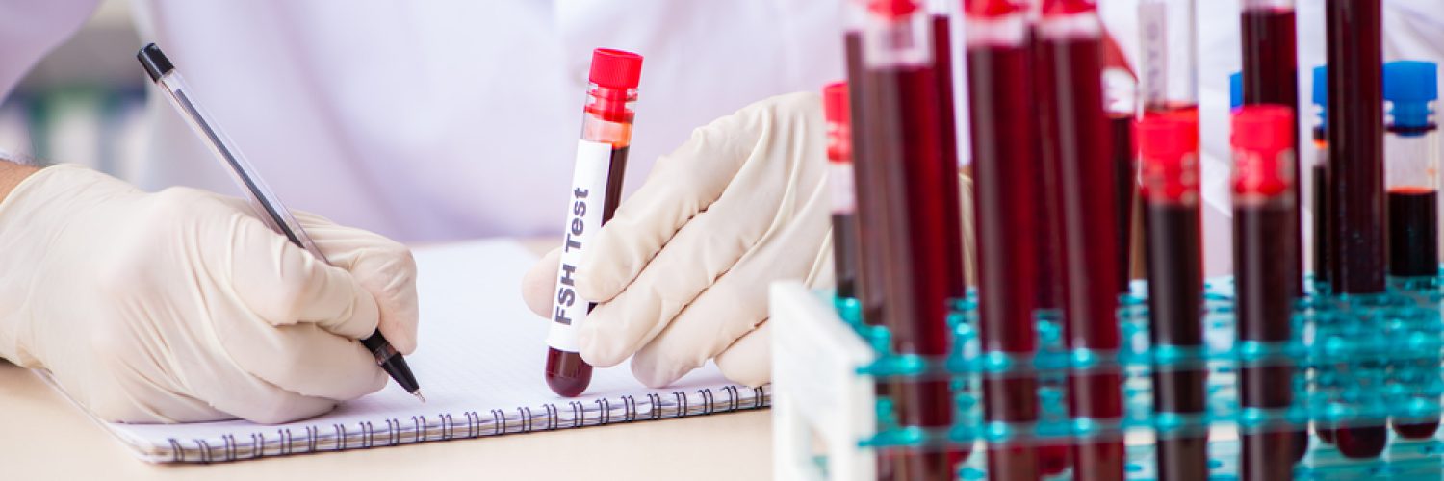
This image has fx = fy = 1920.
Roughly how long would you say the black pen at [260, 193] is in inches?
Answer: 5.6 inches.
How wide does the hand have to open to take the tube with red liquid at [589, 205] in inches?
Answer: 0.6 inches.
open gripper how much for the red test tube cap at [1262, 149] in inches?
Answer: 0.5 inches.
